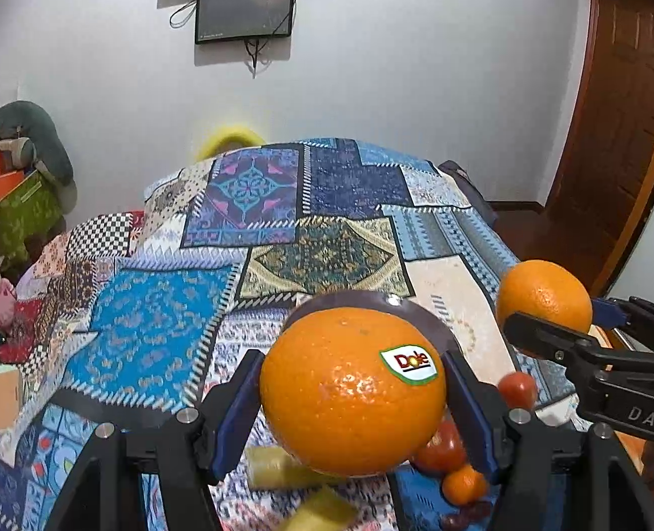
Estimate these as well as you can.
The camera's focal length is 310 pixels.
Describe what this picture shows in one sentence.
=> Black gripper jaws are around an orange with a Dole sticker, above a patchwork cover with other fruit on it, and another gripper is at the right in a room with a pale wall.
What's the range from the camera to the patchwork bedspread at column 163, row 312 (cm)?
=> approx. 36.2 cm
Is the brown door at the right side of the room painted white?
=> No, it is brown.
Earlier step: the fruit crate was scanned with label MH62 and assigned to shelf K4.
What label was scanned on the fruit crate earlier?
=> MH62
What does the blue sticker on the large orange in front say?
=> It says Dole, but the sticker is white, green and yellow.
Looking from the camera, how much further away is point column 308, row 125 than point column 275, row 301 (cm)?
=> approx. 96.7 cm
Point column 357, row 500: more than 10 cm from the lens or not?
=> yes
